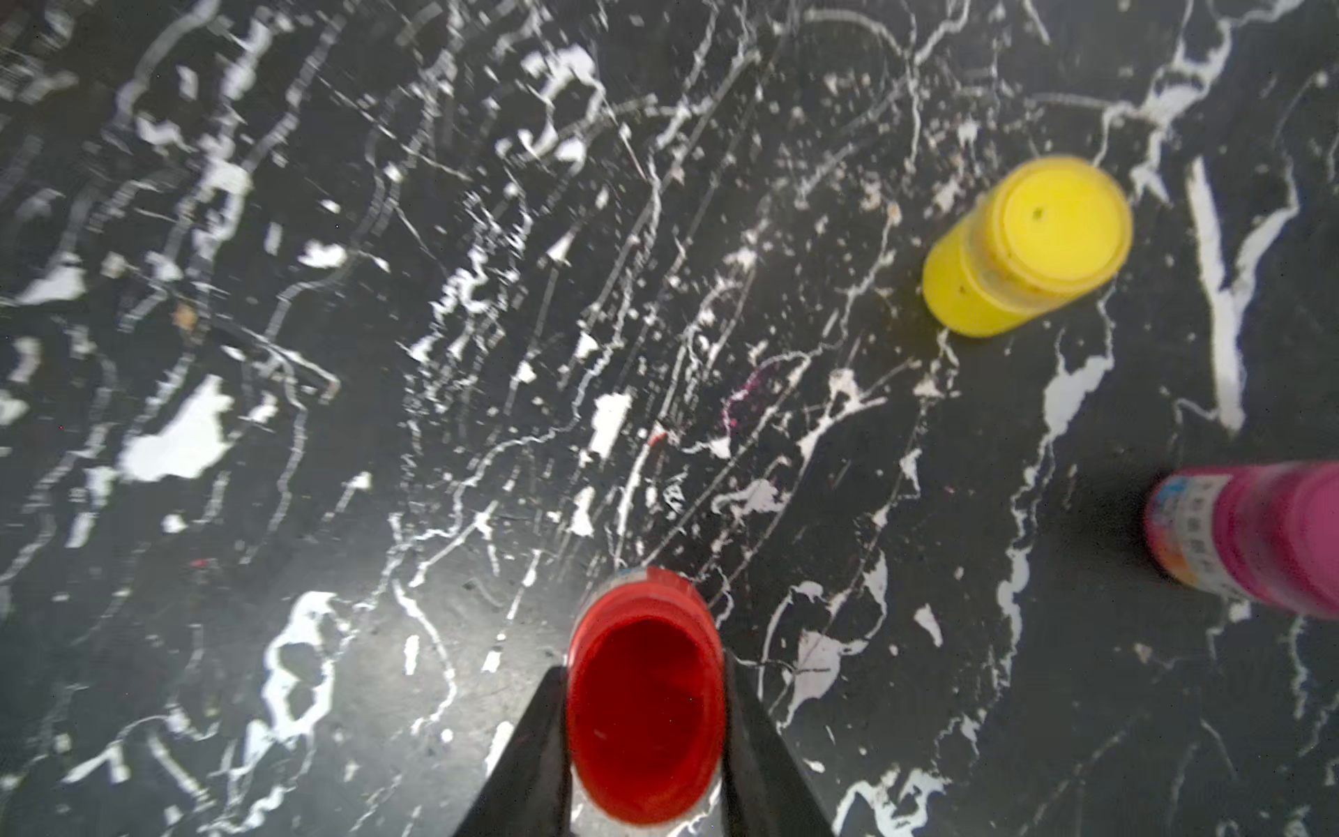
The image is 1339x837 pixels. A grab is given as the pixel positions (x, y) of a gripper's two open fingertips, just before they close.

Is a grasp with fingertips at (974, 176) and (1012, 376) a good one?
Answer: Yes

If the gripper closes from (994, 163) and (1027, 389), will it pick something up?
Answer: Yes

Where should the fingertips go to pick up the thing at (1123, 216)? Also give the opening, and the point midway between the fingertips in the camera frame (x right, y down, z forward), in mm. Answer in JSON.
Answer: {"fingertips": [[933, 193], [1044, 356]], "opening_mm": 55, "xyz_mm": [100, -42, 138]}

